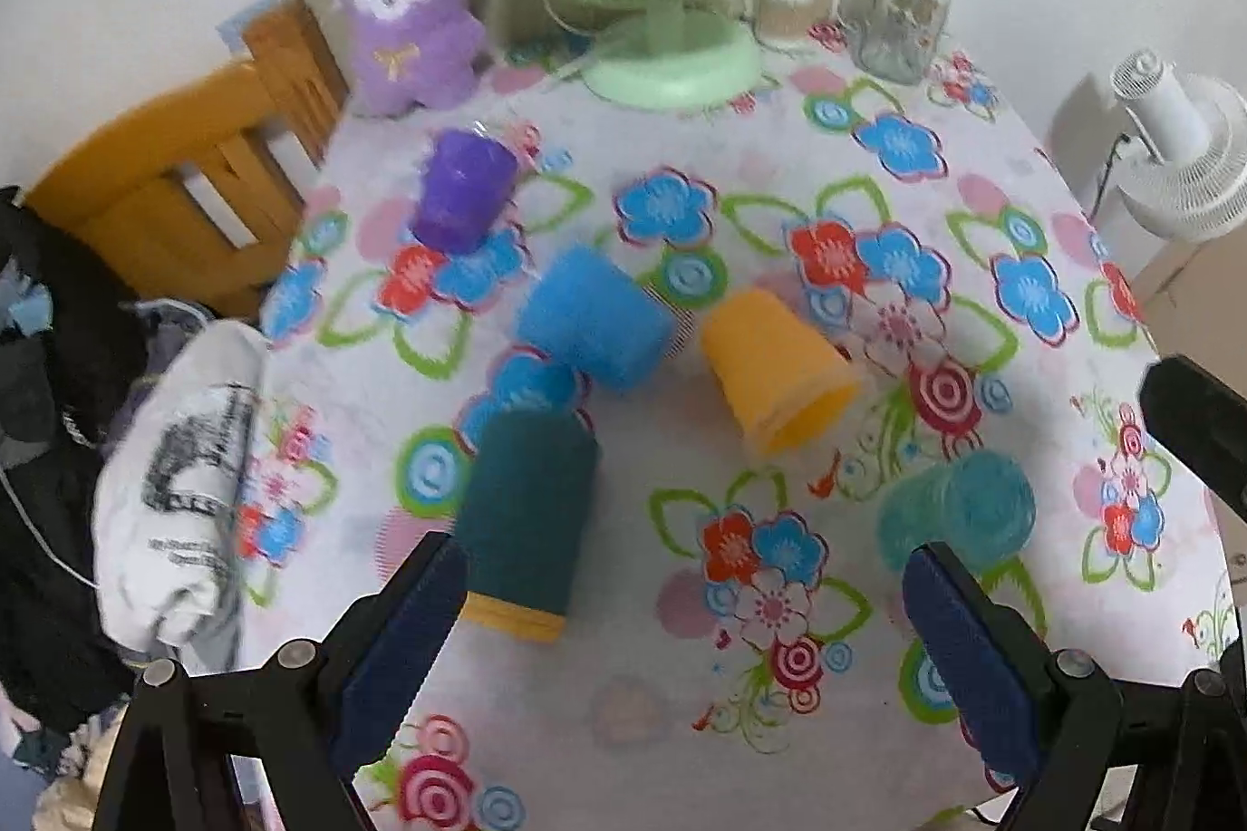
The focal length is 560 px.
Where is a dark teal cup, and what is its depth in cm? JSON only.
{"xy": [523, 521], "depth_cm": 24.6}
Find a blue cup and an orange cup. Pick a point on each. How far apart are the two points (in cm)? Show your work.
Blue cup: at (591, 326), depth ≈ 28.9 cm
Orange cup: at (777, 376), depth ≈ 26.3 cm
Offset across the image ≈ 9.6 cm
Depth offset = 28.9 − 26.3 = 2.6 cm
Total distance = √(offset across the image² + depth offset²) = √(9.6² + 2.6²) = 9.9 cm
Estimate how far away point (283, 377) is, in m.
0.336
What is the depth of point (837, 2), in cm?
51.5
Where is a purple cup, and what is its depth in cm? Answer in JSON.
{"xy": [464, 190], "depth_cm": 34.2}
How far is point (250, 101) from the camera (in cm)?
41.7
